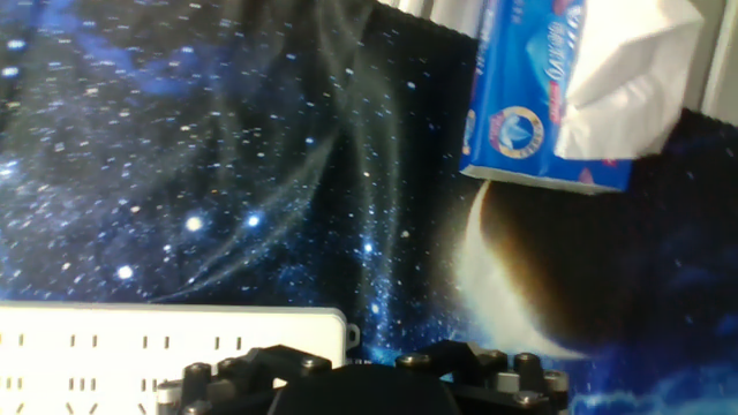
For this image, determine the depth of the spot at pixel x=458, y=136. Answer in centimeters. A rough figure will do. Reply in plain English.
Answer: Looking through the camera, the spot at pixel x=458, y=136 is about 35 centimeters away.
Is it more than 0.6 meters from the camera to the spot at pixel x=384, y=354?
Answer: No
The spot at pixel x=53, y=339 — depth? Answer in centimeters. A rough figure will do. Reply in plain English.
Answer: The spot at pixel x=53, y=339 is at a depth of 31 centimeters.
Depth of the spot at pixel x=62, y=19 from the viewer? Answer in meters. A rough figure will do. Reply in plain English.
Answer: In camera coordinates, the spot at pixel x=62, y=19 has a depth of 0.34 meters.
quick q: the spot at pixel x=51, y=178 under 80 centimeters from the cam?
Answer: Yes
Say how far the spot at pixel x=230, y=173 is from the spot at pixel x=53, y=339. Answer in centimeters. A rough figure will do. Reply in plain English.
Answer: The Euclidean distance from the spot at pixel x=230, y=173 to the spot at pixel x=53, y=339 measures 14 centimeters.
